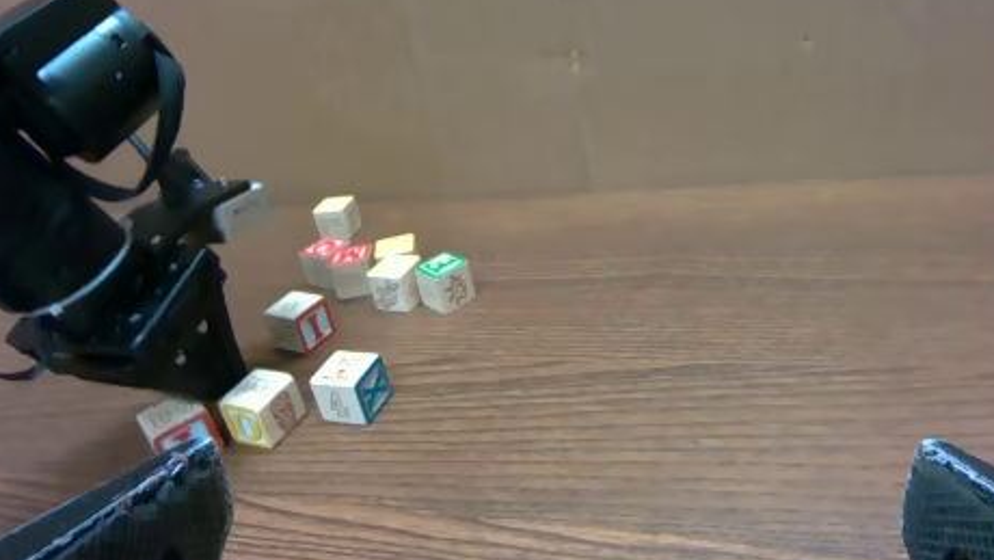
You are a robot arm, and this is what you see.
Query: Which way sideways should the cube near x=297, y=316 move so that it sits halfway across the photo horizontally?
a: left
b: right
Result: b: right
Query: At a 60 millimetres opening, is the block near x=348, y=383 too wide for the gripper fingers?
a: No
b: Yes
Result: a: No
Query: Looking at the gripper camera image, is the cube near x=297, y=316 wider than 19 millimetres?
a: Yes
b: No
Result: a: Yes
